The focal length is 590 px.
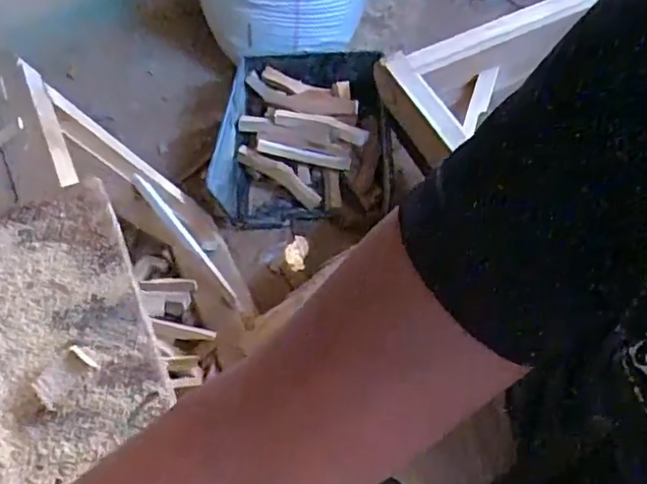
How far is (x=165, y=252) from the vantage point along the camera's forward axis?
1.369 m

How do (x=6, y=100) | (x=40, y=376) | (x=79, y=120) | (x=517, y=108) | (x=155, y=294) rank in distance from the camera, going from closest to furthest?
(x=517, y=108)
(x=40, y=376)
(x=6, y=100)
(x=79, y=120)
(x=155, y=294)

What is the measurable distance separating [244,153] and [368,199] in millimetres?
315

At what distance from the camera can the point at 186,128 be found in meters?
1.679

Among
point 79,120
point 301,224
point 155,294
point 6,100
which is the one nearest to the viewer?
point 6,100

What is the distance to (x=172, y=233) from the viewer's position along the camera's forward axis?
1.269 metres

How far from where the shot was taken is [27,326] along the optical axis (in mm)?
440

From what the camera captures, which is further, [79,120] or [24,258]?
[79,120]

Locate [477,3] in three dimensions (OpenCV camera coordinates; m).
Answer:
(0.430, -0.666, 1.654)

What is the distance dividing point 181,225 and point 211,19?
584mm

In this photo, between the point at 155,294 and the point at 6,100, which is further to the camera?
the point at 155,294

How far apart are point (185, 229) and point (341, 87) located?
506mm

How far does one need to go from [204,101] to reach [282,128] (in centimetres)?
36.4

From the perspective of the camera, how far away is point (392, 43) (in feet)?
5.590

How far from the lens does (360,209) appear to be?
1.422m

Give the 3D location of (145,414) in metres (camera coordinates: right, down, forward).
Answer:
(-0.121, 0.118, 0.405)

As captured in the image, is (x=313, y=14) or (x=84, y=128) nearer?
(x=84, y=128)

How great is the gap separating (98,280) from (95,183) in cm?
9.1

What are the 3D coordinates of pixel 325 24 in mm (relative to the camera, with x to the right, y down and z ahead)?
(4, -546, 1489)

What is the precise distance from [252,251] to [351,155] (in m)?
0.319

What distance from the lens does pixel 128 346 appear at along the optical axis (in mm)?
431

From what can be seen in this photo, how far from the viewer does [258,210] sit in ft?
4.709

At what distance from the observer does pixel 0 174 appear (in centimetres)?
87.4
